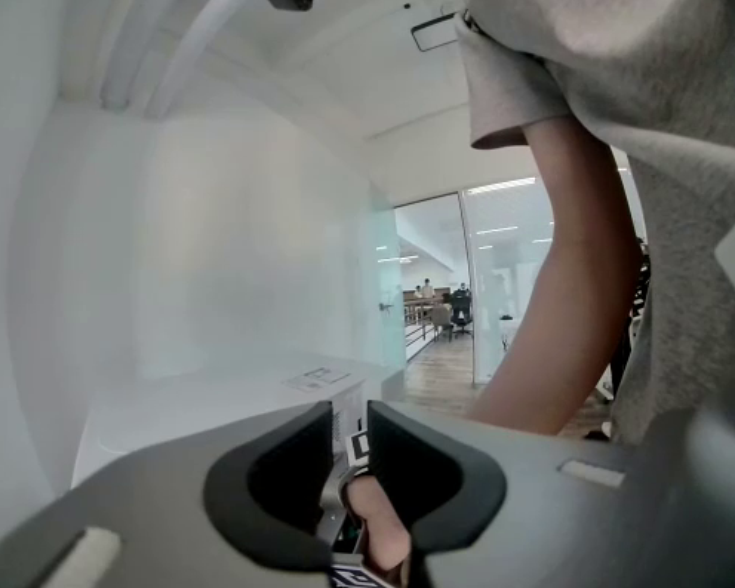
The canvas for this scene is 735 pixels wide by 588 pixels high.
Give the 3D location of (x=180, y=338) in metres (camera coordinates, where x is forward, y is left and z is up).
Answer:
(0.756, 0.785, -0.192)

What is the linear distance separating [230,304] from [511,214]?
2.764 meters

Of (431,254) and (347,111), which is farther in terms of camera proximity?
(431,254)

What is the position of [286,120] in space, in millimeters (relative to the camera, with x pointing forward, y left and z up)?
(1277, 551, 1228)

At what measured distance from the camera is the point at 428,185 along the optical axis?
2353mm

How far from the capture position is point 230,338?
3.113ft

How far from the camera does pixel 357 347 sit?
71.64 inches

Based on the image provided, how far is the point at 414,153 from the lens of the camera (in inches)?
90.61

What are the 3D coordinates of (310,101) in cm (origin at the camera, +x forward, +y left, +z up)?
(147.6, 44.9, 160.8)

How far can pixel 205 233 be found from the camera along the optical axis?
2.837 ft

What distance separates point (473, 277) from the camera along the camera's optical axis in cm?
241.2

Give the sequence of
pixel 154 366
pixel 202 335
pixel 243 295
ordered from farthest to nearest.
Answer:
1. pixel 243 295
2. pixel 202 335
3. pixel 154 366

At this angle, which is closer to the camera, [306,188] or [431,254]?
[306,188]

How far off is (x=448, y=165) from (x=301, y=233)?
6.174 feet

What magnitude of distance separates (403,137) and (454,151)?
2.010 feet

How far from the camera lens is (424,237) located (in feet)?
9.679

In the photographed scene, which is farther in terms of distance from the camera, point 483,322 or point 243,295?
point 483,322

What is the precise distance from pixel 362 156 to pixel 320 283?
1510 mm

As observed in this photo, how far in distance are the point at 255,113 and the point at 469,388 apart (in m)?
2.946

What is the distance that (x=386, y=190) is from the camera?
2493 mm

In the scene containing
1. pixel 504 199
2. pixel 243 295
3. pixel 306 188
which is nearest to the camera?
pixel 243 295

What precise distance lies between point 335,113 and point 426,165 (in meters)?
1.125

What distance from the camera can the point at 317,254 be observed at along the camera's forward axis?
149.3cm
